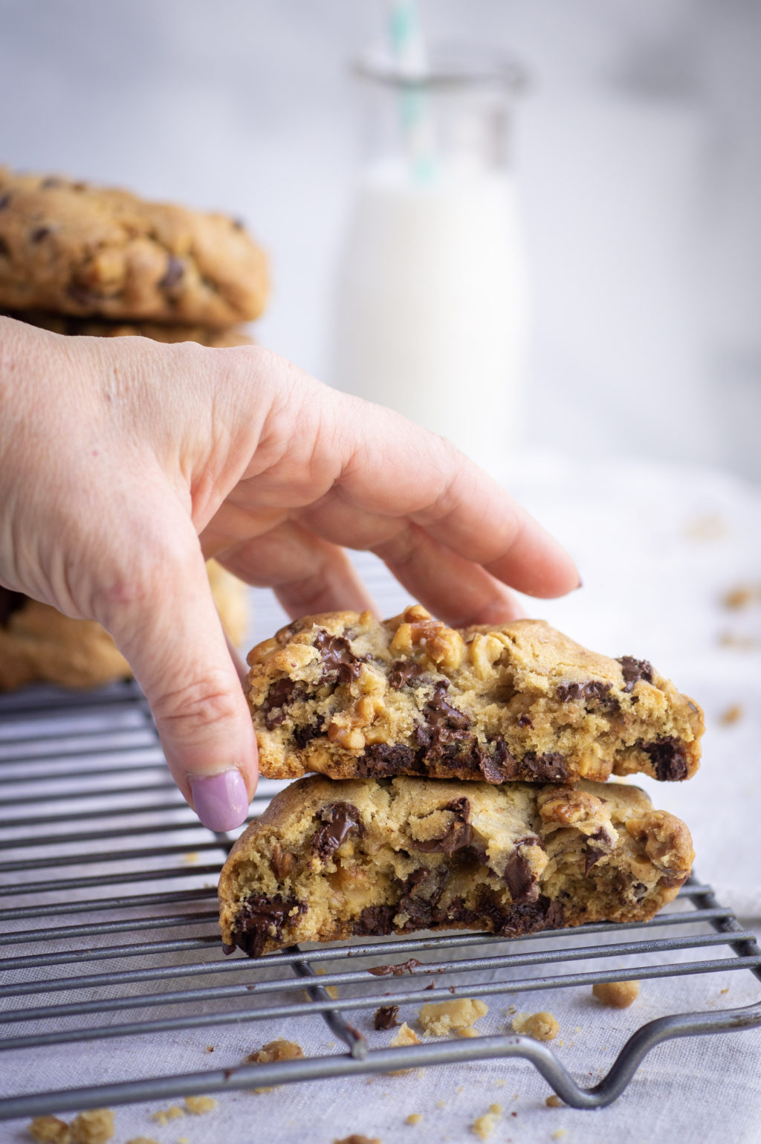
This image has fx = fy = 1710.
what's the gap in depth from the surface at (241,747) to the glass milk bottle at (436,258)
In mm, please.
287
Estimate depth: the stacked cookie half at (453,783). In mm, please.
369
Checking: how far is the chocolate chip cookie at (447,861) from my camera right now (mm)?
362
Need depth of the surface at (667,748) from the camera. In mm, please.
366
Check whether the surface at (469,760) lies at a greater depth than the surface at (62,129).
no
Estimate the true distance between the glass milk bottle at (436,258) and the stacked cookie half at (453,783). In mm, please.
296
